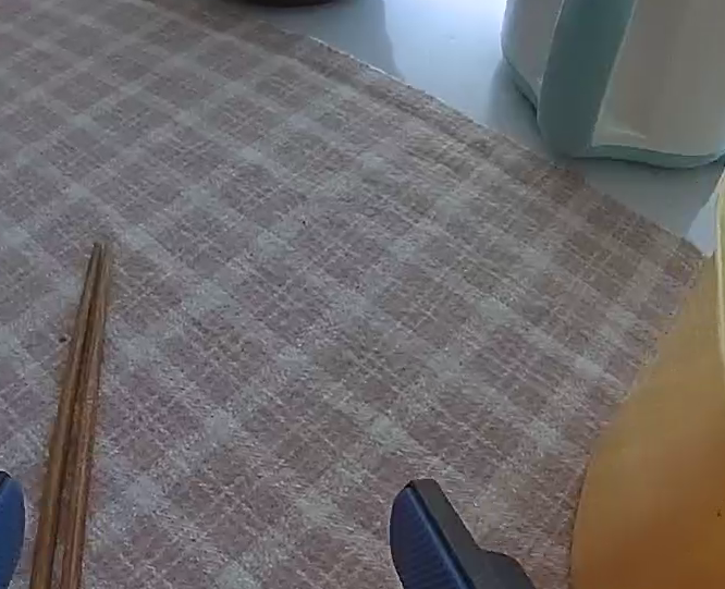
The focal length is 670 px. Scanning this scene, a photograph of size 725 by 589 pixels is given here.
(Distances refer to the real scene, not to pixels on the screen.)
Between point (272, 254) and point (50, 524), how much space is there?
0.500ft

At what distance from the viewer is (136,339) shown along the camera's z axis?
0.878 ft

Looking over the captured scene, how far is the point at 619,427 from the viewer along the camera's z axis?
0.222 meters

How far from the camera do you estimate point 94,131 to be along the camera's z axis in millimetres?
346

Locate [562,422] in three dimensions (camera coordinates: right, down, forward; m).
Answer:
(0.083, 0.051, 0.263)

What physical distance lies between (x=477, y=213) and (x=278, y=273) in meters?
0.105

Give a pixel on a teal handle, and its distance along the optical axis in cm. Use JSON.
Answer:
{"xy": [611, 34], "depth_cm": 27.1}

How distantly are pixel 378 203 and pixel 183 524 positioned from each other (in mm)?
178

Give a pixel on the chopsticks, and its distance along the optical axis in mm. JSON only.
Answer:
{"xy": [74, 418], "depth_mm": 241}

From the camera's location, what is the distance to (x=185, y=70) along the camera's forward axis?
0.385 meters

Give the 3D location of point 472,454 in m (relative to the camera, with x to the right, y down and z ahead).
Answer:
(0.044, 0.060, 0.251)

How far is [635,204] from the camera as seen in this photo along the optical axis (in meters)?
0.348

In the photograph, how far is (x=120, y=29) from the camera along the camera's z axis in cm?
41.3

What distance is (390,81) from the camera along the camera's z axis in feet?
1.279

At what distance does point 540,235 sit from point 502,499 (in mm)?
137

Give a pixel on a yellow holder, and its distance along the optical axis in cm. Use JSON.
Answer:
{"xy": [707, 451], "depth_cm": 13.8}

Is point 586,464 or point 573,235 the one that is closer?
point 586,464

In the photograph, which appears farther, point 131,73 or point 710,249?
point 131,73

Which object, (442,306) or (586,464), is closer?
(586,464)

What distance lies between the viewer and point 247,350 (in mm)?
270
